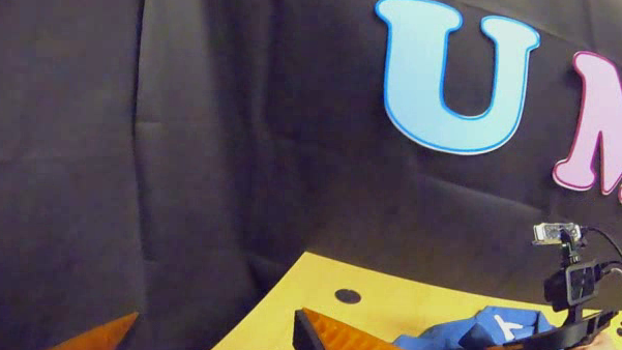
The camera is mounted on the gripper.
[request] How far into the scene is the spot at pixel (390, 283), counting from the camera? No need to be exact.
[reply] 69 cm
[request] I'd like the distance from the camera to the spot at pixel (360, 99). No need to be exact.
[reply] 63 cm
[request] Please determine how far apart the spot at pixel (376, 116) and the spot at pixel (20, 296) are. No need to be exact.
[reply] 77 cm
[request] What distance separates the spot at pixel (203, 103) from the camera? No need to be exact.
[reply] 65 cm
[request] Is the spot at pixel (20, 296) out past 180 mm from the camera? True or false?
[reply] true
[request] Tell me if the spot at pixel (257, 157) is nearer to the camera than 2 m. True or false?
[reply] true
